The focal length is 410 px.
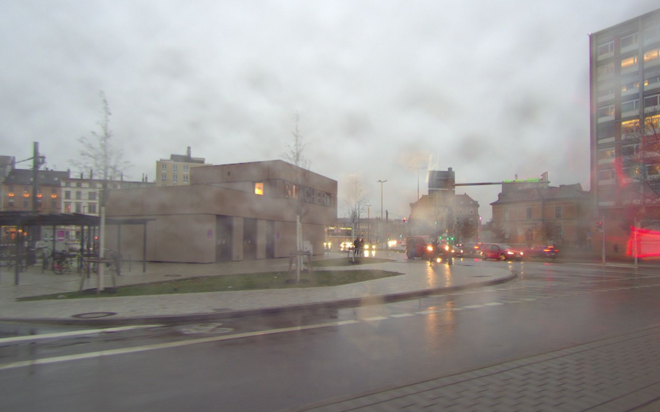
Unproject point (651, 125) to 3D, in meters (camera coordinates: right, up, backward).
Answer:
(52.35, 12.56, -70.76)

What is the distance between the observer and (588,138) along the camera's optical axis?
255 feet

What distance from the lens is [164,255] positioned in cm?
2485

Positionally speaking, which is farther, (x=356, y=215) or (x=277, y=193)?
(x=277, y=193)

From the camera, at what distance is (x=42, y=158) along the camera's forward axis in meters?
24.4

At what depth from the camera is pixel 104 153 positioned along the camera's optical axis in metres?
12.3

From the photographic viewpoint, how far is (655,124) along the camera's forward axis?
70052 millimetres

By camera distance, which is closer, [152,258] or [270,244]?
[152,258]

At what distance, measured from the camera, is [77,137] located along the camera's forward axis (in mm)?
12421

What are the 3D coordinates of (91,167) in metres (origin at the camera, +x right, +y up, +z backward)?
(-6.90, 1.08, -11.64)

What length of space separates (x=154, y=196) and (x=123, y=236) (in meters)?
3.58

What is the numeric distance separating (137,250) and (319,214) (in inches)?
733

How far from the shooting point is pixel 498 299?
32.2 feet

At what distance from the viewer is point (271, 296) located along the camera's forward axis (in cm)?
975

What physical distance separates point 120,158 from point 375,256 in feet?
71.6

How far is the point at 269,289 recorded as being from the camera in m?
11.3

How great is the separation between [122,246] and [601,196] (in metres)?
79.2

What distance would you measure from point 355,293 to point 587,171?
82.0 m

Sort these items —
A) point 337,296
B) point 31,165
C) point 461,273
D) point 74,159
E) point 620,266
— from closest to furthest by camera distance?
point 337,296 < point 74,159 < point 461,273 < point 31,165 < point 620,266

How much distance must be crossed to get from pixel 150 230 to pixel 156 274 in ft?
30.4

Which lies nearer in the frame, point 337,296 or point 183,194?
point 337,296

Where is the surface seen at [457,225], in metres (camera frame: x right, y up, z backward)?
(24.00, -3.59, -79.12)

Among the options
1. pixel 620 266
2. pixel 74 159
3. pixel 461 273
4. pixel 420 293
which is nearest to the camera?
pixel 420 293
